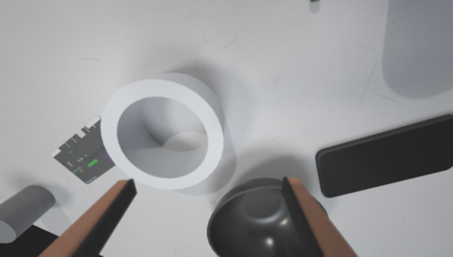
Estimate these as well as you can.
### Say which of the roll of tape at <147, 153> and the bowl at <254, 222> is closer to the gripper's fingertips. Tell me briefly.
That would be the roll of tape.

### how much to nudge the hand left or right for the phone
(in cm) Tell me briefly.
Maybe 18.8 cm to the right.

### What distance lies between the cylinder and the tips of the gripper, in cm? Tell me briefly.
Estimated at 25.8 cm.

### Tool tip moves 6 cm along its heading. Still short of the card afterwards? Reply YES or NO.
YES

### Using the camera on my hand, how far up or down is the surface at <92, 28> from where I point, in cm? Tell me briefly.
Should be 8.0 cm up.

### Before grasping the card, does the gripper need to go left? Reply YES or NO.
YES

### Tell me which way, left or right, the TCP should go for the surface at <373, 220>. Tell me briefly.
Hmm, right.

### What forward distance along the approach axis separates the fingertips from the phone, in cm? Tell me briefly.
The phone: 9.8 cm.

